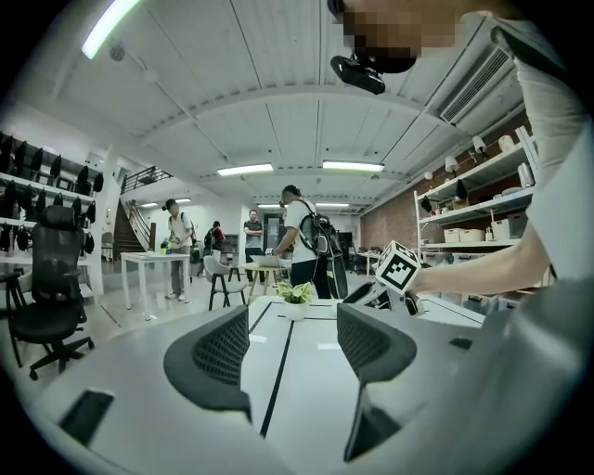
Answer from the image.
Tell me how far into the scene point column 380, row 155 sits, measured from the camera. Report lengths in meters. 2.50 metres.
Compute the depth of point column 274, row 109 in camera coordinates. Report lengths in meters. 1.63 metres.
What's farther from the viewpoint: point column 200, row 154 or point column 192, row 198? Point column 192, row 198.
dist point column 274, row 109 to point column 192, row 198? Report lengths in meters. 4.59 metres.
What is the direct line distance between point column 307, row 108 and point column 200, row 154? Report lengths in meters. 2.48 metres.
